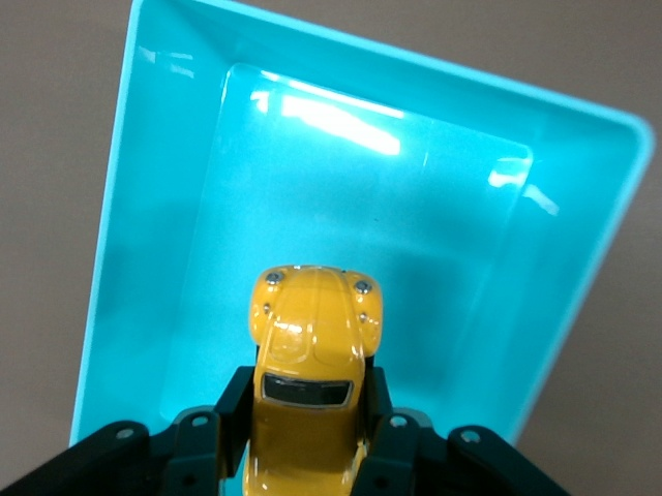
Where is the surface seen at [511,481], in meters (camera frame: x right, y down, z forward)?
(0.041, 0.053, 0.092)

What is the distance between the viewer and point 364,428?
141 millimetres

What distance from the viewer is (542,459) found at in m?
0.326

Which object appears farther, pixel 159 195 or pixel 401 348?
pixel 401 348

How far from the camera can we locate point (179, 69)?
228 millimetres

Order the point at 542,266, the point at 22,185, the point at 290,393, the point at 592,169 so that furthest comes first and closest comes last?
1. the point at 22,185
2. the point at 542,266
3. the point at 592,169
4. the point at 290,393

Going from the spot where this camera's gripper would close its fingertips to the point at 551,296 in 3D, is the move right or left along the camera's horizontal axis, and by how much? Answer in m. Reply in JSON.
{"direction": "right", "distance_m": 0.133}

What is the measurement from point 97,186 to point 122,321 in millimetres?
120

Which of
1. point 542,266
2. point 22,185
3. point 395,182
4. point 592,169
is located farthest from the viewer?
point 22,185

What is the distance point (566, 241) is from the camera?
0.222 m

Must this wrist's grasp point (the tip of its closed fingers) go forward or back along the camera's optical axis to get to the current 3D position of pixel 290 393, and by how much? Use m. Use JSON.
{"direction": "back", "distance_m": 0.034}

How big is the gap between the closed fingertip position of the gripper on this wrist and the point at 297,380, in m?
0.039

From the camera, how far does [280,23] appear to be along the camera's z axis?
0.584 feet

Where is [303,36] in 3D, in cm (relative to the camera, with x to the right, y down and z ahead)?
(-1.4, -10.1, 18.6)

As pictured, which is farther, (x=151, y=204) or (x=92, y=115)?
(x=92, y=115)

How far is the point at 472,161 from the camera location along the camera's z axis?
279mm

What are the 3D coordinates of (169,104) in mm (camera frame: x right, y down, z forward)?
(-95, -85, 228)

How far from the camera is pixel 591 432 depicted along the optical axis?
12.47 inches

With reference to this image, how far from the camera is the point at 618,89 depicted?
0.261m

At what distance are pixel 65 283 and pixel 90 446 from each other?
0.275m

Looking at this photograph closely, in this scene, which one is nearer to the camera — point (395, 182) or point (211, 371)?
point (395, 182)

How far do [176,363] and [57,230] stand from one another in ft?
0.467

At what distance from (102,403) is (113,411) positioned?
0.72 inches

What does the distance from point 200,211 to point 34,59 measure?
0.525 feet

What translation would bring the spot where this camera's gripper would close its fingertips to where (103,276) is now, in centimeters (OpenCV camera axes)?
(-11.9, -4.9, 5.9)

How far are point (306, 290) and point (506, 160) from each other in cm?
20.2

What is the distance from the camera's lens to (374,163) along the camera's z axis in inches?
11.28
